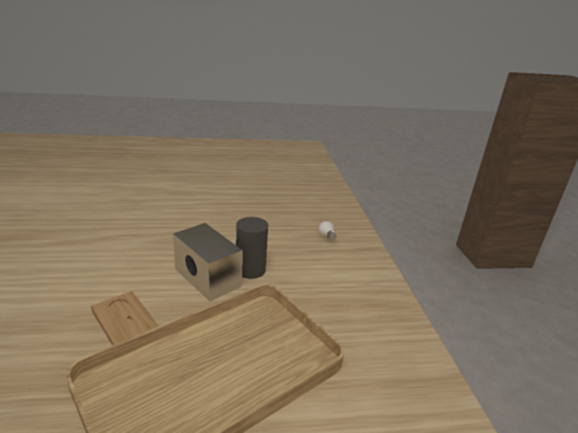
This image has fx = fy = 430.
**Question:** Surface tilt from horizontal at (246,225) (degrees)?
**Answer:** Around 0°.

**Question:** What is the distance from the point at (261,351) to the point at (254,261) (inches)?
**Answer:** Around 6 inches.

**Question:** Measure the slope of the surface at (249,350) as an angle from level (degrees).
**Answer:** Around 0°.

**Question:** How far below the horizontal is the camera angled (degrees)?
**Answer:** Around 28°.

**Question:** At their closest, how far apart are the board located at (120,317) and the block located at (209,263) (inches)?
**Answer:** Around 3 inches.

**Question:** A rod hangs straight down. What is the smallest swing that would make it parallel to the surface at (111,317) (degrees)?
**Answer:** Around 90°.

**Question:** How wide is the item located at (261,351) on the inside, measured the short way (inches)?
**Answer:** Around 6 inches.

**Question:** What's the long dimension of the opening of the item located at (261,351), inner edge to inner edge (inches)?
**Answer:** Around 11 inches.

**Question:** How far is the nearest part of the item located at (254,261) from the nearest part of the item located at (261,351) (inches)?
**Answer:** Around 2 inches.

